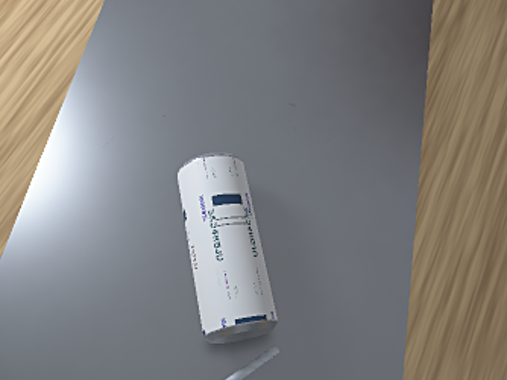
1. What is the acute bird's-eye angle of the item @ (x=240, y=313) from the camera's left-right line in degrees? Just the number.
78
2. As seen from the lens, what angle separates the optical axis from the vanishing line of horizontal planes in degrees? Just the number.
67
